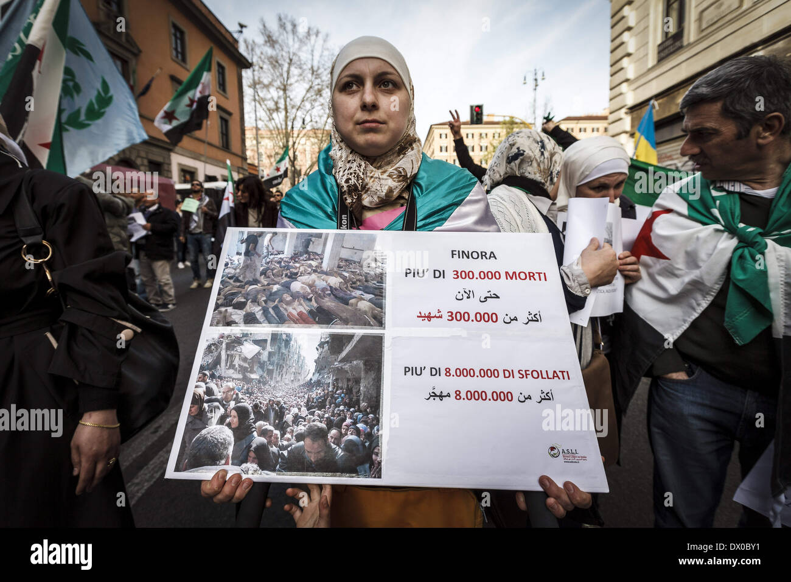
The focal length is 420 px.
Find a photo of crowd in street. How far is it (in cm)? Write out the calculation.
Location: (286, 406)
Endpoints: (182, 417), (381, 397)
Size in the image = sqrt((381 - 182)^2 + (417 - 397)^2) = 200 px
Physical size ≈ 32.4 cm
Distance from the camera = focal length * physical size / size in the image = 420 * 32.4 / 200 = 68.0 cm
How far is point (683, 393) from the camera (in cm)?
103.5
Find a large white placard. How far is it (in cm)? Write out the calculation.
Location: (416, 352)
Endpoints: (210, 305), (606, 422)
Size in the image = sqrt((606 - 210)^2 + (422 - 305)^2) = 413 px
Physical size ≈ 69.7 cm
Distance from the camera = focal length * physical size / size in the image = 420 * 69.7 / 413 = 70.9 cm
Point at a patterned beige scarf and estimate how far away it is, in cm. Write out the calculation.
Location: (374, 170)
Endpoints: (339, 187), (420, 145)
Size in the image = sqrt((420 - 339)^2 + (187 - 145)^2) = 91 px
Physical size ≈ 20.2 cm
Distance from the camera = focal length * physical size / size in the image = 420 * 20.2 / 91 = 93.2 cm
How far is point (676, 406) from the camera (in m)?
1.05
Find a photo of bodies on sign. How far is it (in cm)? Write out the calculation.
Location: (301, 280)
Endpoints: (221, 282), (384, 280)
Size in the image = sqrt((384 - 221)^2 + (282 - 280)^2) = 163 px
Physical size ≈ 29.0 cm
Distance from the camera = focal length * physical size / size in the image = 420 * 29.0 / 163 = 74.7 cm
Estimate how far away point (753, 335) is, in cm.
91.9
